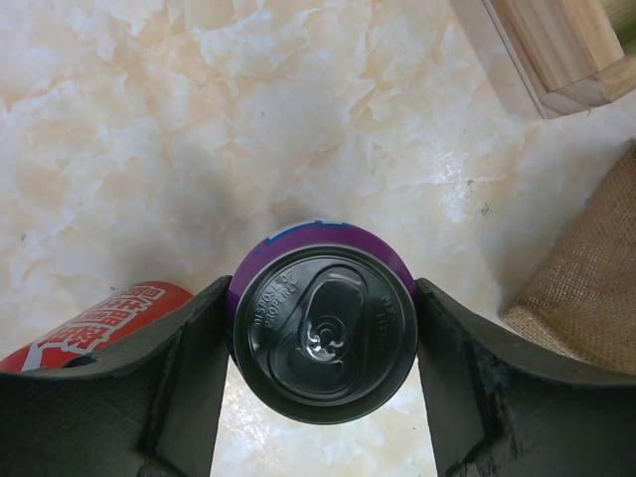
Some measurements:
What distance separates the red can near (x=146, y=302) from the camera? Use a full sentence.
The range from the camera to the red can near (x=146, y=302) is 186 mm.
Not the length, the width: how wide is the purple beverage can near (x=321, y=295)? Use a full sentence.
The purple beverage can near (x=321, y=295) measures 56 mm across.
